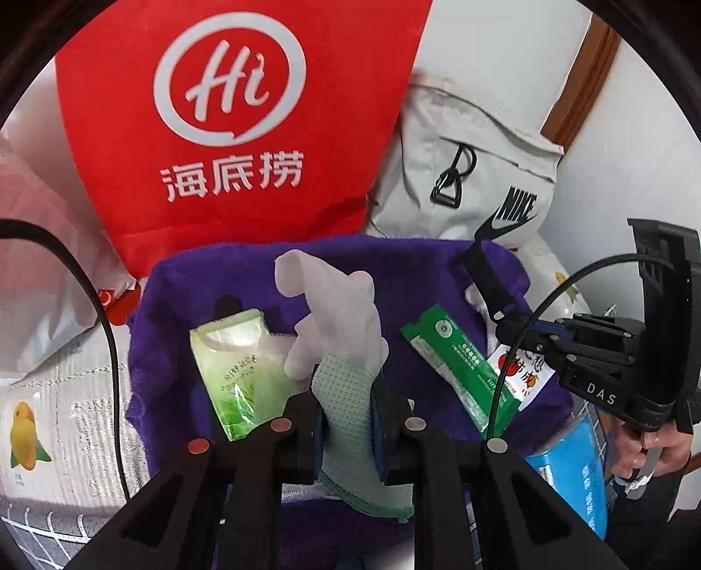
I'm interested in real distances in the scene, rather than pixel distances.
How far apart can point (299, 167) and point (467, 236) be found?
19.2cm

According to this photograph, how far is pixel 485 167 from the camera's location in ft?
0.704

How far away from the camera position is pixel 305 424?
8.2cm

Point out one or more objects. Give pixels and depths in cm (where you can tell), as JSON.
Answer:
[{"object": "red paper bag", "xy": [228, 110], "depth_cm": 11.1}, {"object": "dark green sachet", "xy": [456, 364], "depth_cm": 20.7}, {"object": "light green pouch", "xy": [232, 364], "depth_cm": 14.4}, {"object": "purple towel", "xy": [197, 285], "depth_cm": 18.0}, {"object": "blue pack", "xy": [574, 474]}, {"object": "white glove", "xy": [338, 307], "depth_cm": 10.1}]

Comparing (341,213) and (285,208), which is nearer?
(285,208)

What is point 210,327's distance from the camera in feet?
0.493

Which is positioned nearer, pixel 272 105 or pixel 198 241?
pixel 272 105

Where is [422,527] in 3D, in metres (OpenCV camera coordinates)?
(0.017, 0.049, 0.043)

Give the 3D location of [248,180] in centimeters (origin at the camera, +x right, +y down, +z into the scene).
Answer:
(-6.5, -8.3, 15.8)

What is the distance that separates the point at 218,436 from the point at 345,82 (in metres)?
0.230

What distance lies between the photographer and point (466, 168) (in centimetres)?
21.3

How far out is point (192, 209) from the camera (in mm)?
160

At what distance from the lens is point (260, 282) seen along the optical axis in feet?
0.661

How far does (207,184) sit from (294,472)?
6.68 inches

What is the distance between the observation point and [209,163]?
136 millimetres

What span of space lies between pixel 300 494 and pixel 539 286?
0.387m

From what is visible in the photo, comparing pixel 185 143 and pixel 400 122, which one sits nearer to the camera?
pixel 185 143

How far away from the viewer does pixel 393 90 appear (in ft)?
0.431
